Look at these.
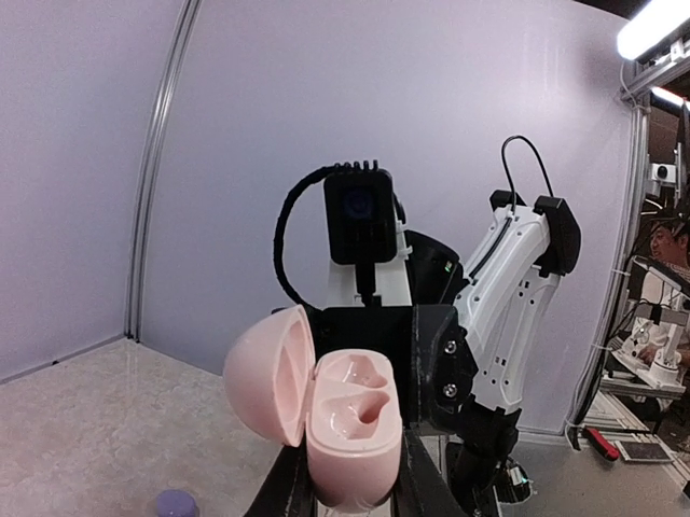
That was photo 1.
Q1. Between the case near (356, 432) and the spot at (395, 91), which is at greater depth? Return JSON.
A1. {"answer": "spot at (395, 91)"}

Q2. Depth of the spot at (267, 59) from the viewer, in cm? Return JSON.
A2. {"answer_cm": 72.2}

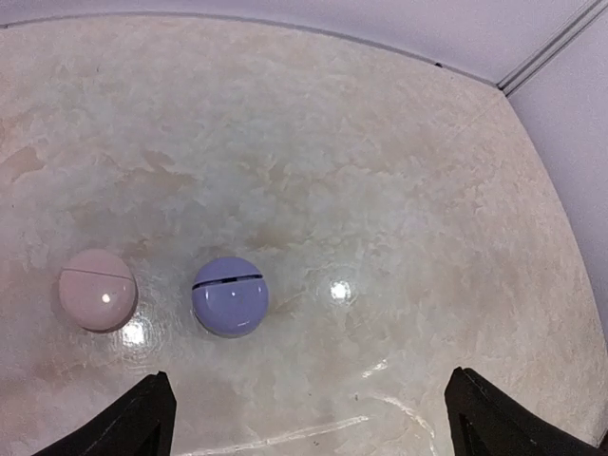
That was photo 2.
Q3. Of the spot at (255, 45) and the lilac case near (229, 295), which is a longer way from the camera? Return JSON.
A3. {"answer": "spot at (255, 45)"}

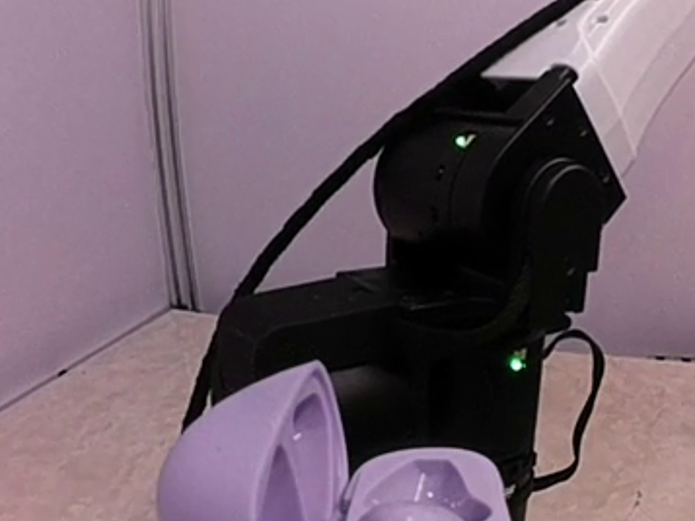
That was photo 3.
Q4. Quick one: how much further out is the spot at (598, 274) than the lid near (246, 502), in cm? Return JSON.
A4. {"answer_cm": 69.0}

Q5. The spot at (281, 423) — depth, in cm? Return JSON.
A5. {"answer_cm": 7.3}

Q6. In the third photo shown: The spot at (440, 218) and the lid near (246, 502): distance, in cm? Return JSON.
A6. {"answer_cm": 17.7}

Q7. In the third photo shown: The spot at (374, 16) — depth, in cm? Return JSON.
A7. {"answer_cm": 76.8}

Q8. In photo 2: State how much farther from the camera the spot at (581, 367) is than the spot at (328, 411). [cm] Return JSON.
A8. {"answer_cm": 14.9}

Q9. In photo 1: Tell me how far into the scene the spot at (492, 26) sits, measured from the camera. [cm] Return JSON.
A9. {"answer_cm": 63.0}

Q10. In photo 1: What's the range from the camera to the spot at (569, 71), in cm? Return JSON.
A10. {"answer_cm": 60.8}

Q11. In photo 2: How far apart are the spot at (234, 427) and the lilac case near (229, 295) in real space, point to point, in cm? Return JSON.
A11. {"answer_cm": 8.6}

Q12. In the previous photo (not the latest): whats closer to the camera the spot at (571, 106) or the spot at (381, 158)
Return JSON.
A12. {"answer": "spot at (381, 158)"}

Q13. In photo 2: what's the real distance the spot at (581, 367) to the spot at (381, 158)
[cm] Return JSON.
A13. {"answer_cm": 45.1}

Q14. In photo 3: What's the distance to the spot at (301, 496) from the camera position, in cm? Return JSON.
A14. {"answer_cm": 7.6}

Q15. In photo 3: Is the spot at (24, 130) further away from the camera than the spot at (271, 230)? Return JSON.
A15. {"answer": false}

